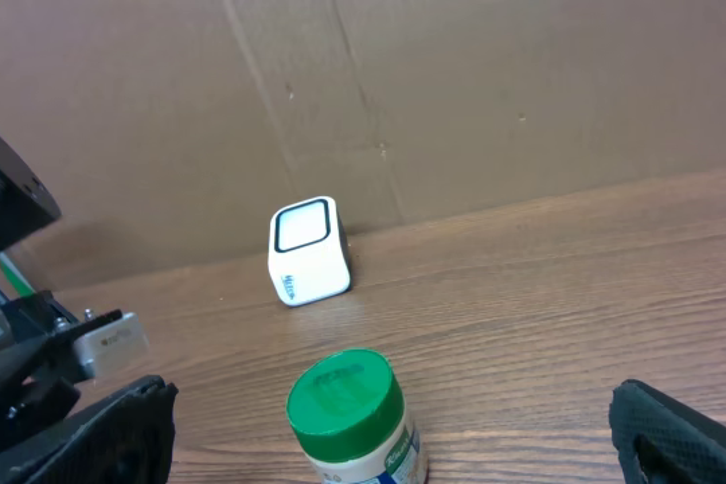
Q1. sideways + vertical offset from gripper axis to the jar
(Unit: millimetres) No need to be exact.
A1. 30 to the left / 112 down

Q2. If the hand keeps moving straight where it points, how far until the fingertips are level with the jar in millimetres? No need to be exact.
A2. 101

